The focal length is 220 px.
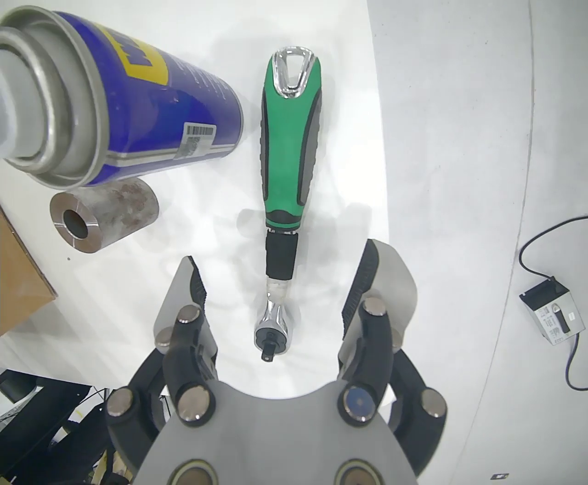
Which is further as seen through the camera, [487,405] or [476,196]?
[487,405]

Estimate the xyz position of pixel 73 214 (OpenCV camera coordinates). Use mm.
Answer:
(-125, -19, 129)

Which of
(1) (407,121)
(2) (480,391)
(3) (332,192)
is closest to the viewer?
(3) (332,192)

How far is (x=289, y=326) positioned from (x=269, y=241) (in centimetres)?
8.0

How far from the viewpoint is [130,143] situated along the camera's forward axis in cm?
6.2

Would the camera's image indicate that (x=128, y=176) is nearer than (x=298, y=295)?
Yes

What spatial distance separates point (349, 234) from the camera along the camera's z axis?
14.6cm

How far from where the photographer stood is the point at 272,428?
54 millimetres

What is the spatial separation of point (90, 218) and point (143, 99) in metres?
0.096

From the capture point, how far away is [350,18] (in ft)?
0.311

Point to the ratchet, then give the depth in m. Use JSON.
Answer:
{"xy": [285, 183], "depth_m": 0.117}

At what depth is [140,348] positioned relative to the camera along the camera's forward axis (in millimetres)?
264

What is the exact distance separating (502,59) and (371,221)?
0.777 m

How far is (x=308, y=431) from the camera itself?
53 mm

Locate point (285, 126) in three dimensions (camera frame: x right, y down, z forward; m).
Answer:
(0.001, -0.056, 0.104)

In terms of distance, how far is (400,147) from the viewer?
2.124 feet

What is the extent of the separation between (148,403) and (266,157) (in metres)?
0.110

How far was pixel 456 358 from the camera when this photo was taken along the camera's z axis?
0.897 meters
